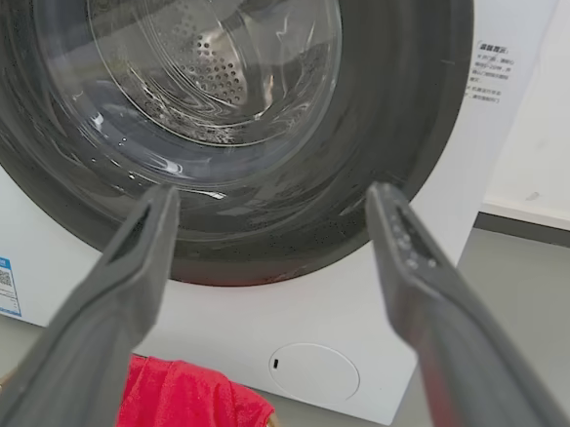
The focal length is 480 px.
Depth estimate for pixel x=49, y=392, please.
2.8 in from the camera.

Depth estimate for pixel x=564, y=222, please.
44.1 in from the camera.

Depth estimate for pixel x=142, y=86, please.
19.7 in from the camera.

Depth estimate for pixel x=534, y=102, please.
39.0 in from the camera.

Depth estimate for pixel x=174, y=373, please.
20.8 in from the camera.

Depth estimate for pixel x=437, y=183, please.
18.1 in from the camera.

